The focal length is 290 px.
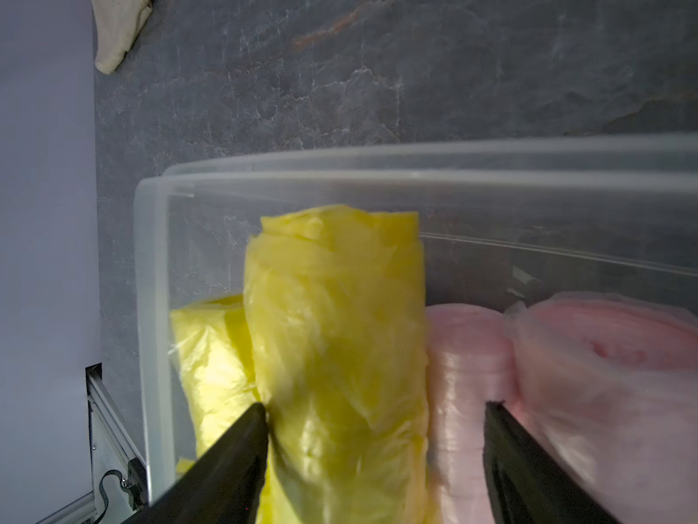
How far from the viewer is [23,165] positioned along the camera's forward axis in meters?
0.435

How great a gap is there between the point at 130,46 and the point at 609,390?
18.38 inches

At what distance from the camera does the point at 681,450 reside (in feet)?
0.215

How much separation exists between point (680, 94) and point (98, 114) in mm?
570

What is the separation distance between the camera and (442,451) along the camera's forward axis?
10.4cm

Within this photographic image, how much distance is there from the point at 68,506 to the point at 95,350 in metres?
0.361

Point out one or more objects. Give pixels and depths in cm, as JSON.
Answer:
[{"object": "pale pink plastic rolls", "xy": [609, 386], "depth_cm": 6.9}]

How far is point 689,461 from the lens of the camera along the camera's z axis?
66 millimetres

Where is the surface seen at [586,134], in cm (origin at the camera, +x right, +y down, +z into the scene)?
(9.3, -4.7, 10.7)

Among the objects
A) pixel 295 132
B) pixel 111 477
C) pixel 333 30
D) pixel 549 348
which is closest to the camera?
pixel 549 348

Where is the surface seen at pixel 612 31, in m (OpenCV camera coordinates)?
(0.097, -0.079, 0.098)

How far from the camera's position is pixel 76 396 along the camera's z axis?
602 mm

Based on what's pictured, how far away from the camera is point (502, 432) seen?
7.9cm

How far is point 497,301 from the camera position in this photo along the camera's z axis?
133 mm

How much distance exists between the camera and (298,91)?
195 mm

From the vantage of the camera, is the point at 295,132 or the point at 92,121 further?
the point at 92,121

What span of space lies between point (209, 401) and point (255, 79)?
0.664ft

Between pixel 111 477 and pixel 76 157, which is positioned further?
pixel 111 477
